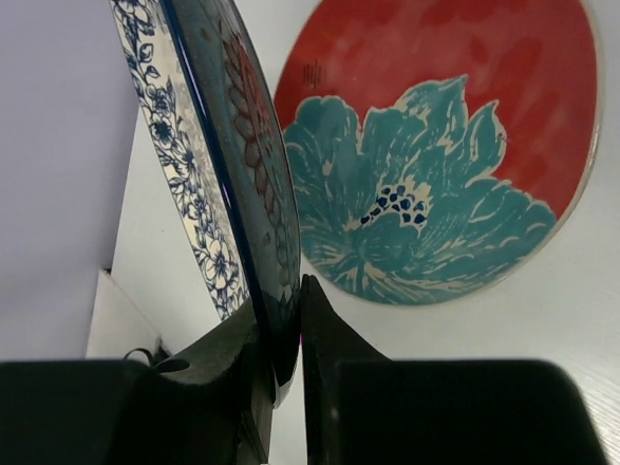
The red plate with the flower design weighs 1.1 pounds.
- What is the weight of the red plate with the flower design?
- 1.1 pounds
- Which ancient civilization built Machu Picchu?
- The Inca
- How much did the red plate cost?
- The photo can't show what the plate cost.
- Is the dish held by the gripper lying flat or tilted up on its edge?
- Tilted up on its edge
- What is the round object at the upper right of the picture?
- It is a red plate decorated with a large floral design.
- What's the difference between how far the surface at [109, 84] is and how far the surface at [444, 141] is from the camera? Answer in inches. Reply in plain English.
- The surface at [109, 84] sits 11.6 inches further back.
